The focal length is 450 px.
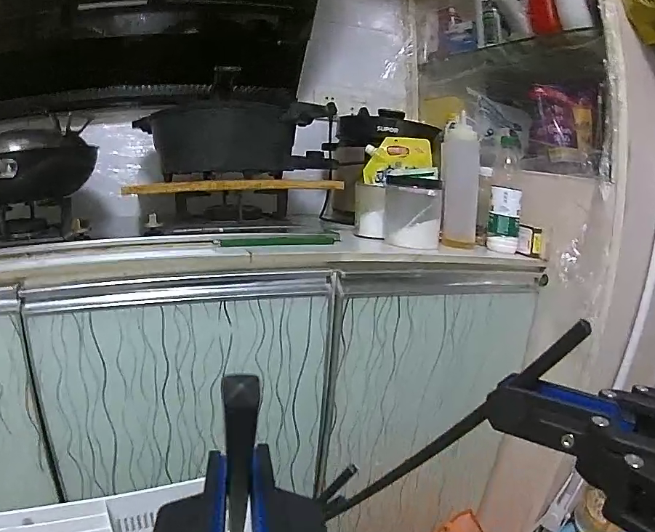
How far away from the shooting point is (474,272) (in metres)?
0.737

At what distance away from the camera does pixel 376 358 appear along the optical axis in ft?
2.275

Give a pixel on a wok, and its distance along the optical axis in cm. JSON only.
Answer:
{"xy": [23, 166], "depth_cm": 62.4}

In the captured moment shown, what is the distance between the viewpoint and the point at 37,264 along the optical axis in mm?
520

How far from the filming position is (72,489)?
57.0cm

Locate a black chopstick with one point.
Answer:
(240,402)

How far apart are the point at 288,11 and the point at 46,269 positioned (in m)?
0.774

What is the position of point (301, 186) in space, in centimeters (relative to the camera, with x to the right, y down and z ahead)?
(-4.3, -14.3, 79.4)

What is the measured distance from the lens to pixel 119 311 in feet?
1.819

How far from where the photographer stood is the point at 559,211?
761 millimetres

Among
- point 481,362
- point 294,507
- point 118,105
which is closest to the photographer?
point 294,507

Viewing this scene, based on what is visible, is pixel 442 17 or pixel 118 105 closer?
pixel 118 105

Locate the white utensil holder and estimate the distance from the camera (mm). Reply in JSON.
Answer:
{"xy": [49, 530], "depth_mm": 242}

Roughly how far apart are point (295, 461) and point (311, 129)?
85.5cm

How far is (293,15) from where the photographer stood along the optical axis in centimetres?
92.1

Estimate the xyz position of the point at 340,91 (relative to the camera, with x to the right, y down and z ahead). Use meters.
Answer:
(0.054, -0.490, 1.194)

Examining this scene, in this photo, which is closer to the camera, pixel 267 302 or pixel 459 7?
pixel 267 302

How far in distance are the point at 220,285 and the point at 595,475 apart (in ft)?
1.766

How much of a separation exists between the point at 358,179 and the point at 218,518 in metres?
0.944

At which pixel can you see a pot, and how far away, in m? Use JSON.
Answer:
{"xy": [226, 138], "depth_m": 0.780}

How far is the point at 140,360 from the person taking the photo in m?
0.577
